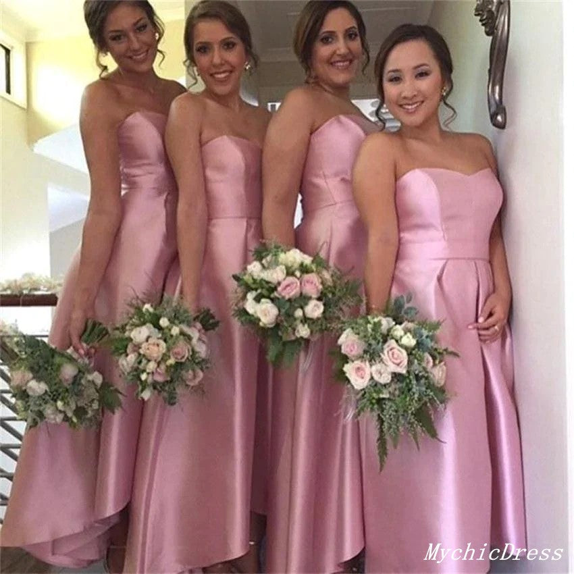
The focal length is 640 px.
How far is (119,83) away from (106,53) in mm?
95

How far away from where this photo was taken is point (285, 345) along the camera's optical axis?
1.49 metres

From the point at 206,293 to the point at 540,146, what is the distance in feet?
2.95

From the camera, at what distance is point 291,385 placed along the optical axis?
171 centimetres

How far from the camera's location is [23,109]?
271 centimetres

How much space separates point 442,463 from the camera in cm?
148

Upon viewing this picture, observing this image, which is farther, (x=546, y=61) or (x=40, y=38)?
(x=40, y=38)

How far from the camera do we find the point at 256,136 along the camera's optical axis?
180 centimetres

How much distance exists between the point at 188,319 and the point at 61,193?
150 cm

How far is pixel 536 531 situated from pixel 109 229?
1.29 meters

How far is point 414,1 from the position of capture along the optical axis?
104 inches

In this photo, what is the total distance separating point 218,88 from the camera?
1770 millimetres

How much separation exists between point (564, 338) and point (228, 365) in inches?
33.2

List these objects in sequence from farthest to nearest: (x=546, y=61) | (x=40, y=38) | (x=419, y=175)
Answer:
(x=40, y=38), (x=419, y=175), (x=546, y=61)

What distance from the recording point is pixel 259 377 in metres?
1.81

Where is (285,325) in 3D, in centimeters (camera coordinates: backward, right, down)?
(-145, 0, 9)

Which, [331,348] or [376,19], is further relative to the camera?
[376,19]

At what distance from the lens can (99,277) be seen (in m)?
1.77

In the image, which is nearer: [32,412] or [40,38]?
[32,412]

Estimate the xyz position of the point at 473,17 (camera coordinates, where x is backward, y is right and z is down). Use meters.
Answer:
(-1.95, 0.56, -0.81)

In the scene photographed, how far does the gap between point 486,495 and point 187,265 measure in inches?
36.0

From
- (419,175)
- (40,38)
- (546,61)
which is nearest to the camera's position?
(546,61)

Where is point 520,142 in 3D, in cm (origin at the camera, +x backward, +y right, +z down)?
(-147, 53, -33)
